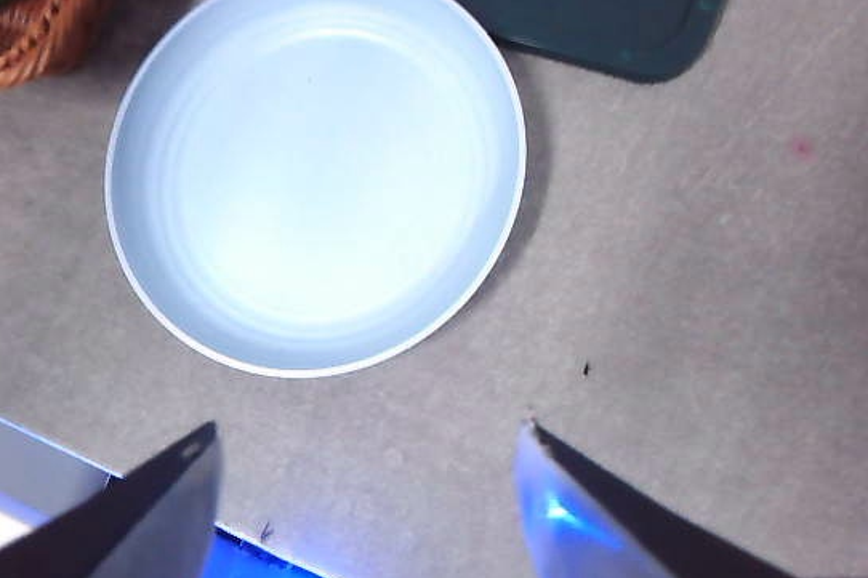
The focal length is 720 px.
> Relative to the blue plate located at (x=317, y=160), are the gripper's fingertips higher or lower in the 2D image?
lower
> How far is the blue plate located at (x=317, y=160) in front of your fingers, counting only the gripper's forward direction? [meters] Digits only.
0.253
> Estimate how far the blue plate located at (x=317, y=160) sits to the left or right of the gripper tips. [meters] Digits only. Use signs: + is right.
-0.026
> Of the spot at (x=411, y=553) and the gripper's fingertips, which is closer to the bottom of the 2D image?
the spot at (x=411, y=553)
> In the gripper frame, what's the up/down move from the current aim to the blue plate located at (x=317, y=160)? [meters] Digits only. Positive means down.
-0.008
